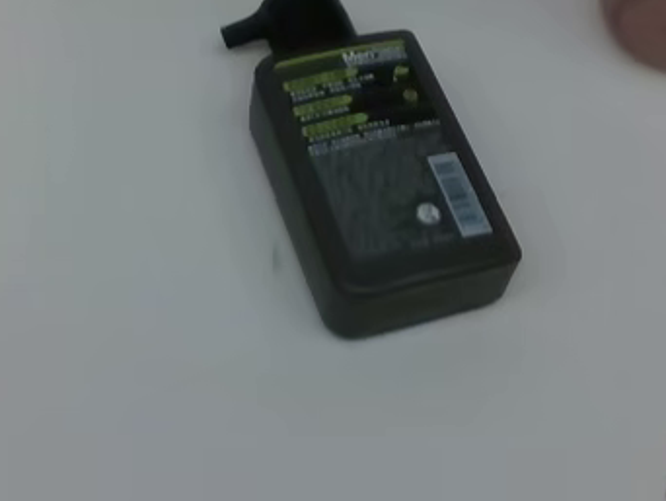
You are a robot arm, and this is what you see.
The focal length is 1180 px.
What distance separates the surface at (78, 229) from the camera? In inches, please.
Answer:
About 16.2 in
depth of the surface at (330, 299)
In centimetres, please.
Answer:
About 37.8 cm
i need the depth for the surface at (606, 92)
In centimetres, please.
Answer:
About 47.0 cm
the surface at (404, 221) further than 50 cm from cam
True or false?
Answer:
False
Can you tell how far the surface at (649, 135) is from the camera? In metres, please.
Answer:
About 0.460 m
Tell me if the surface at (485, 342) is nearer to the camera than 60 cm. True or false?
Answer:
True
